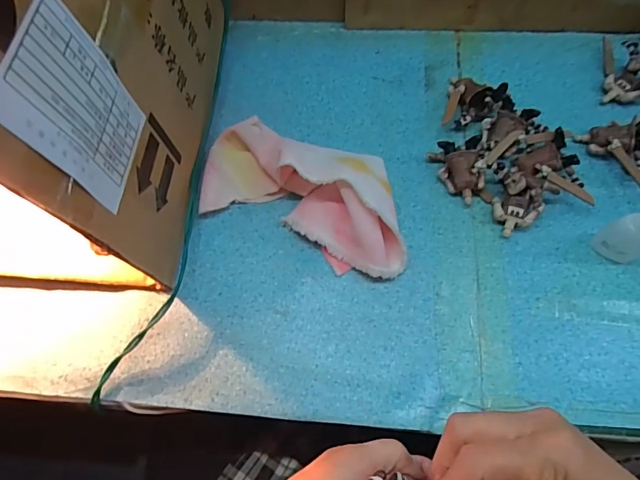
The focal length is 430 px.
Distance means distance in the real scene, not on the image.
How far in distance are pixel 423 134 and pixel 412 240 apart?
0.117 metres

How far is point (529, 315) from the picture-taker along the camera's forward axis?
0.359 metres

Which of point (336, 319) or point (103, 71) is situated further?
point (336, 319)

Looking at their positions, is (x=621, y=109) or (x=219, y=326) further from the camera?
(x=621, y=109)

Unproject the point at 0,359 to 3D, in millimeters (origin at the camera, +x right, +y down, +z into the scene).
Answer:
(-270, 101, 371)

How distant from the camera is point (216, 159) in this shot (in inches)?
16.62

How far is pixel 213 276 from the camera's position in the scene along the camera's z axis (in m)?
0.390

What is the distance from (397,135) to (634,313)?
0.260 meters

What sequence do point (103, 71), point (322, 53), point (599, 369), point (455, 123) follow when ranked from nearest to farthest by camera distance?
point (103, 71)
point (599, 369)
point (455, 123)
point (322, 53)

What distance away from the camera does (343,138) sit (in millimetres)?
439

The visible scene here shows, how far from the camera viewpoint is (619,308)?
355mm

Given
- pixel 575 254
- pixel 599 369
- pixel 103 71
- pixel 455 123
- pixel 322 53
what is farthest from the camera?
pixel 322 53

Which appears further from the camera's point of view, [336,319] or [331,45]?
[331,45]

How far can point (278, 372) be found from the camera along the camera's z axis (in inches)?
13.91

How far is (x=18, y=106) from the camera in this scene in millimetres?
208

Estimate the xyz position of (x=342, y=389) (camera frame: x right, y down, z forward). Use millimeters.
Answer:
(18, 120, 345)

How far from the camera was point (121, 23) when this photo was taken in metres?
0.283

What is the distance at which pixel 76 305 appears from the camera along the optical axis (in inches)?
15.17

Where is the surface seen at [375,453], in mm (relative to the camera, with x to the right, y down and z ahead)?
(34, 129, 260)

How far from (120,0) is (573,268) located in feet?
1.320

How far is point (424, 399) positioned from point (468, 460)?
0.382 ft

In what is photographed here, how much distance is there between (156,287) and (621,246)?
393 millimetres

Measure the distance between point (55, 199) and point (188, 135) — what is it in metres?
0.178
